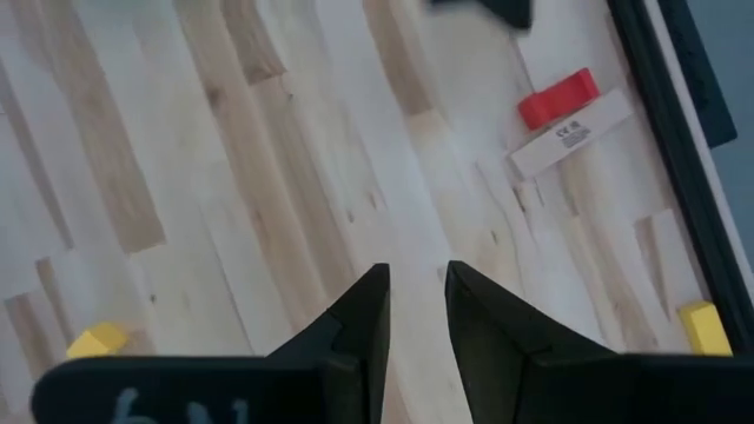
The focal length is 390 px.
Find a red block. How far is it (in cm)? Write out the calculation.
Location: (556, 101)
Edge pixels: (552, 86), (566, 115)
Size in the image = sqrt((566 - 552)^2 + (115 - 86)^2) = 32 px
Physical size ≈ 3.0 cm
Distance = focal length * physical size / size in the image = 390 * 3.0 / 32 = 36.6 cm
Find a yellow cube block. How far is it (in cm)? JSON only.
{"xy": [103, 339], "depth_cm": 35.7}
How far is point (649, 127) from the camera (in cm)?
37.4
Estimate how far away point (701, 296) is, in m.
0.377
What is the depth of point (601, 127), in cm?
36.8
